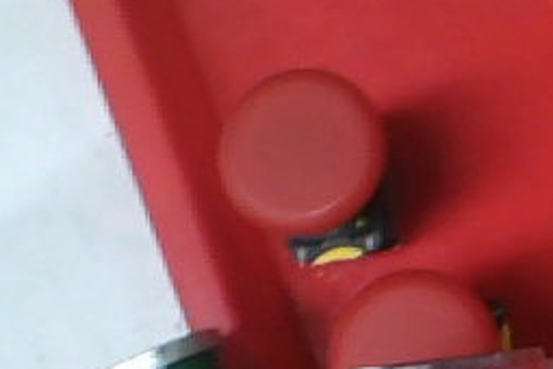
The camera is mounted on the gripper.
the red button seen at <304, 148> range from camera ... 0.25 m
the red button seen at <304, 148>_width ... 0.04 m
